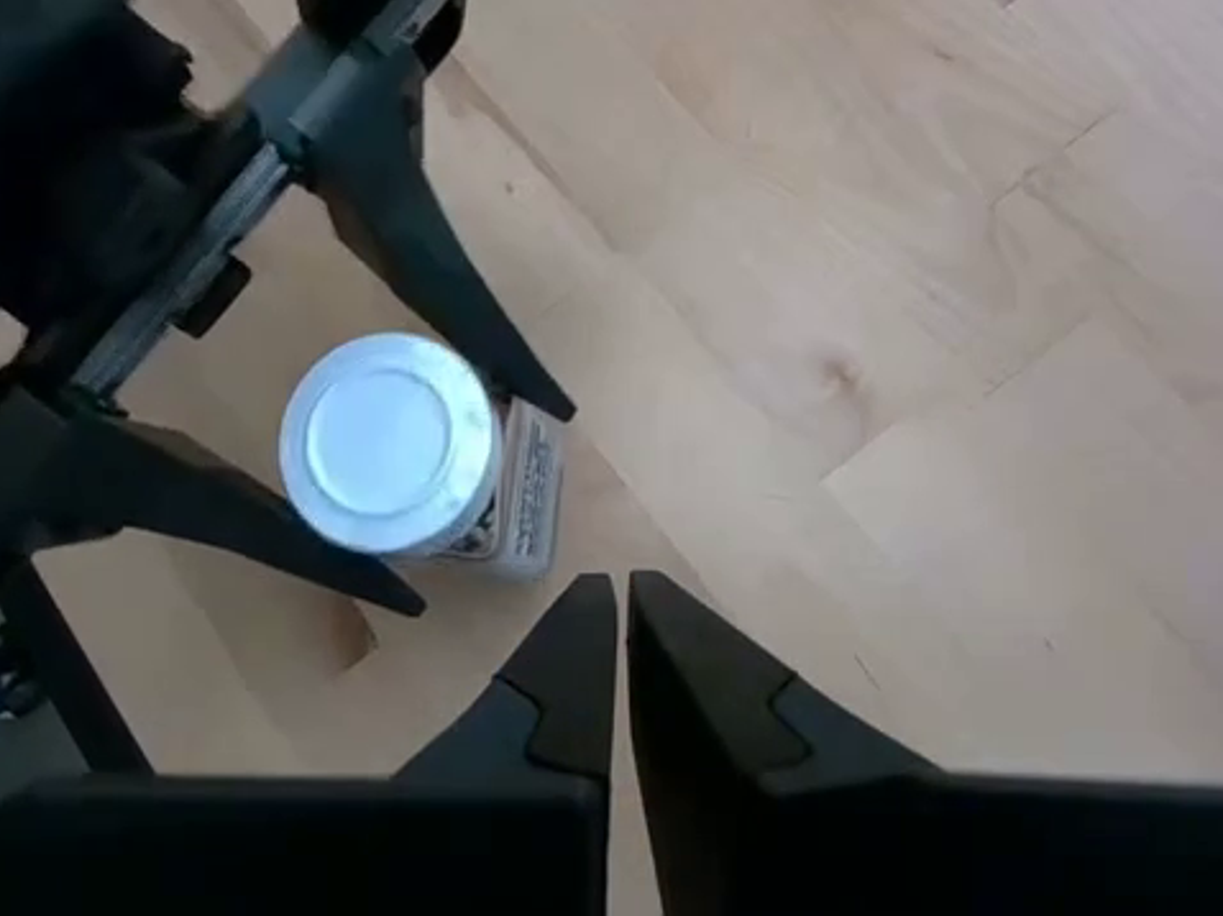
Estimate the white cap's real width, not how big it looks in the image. Roughly 4.7 centimetres.
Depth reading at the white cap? Roughly 16.9 centimetres.
